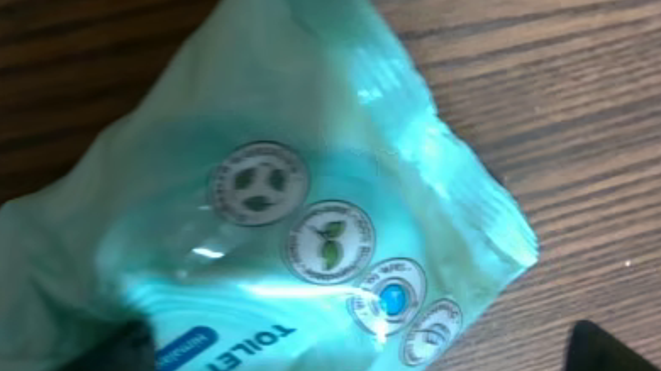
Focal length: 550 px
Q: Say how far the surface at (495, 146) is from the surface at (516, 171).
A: About 0.8 cm, straight-line.
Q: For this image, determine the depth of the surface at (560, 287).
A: Somewhere near 13.5 cm.
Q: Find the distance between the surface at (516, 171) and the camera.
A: The depth is 11.7 cm.
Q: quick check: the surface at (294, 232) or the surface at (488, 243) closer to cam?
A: I'd say the surface at (294, 232).
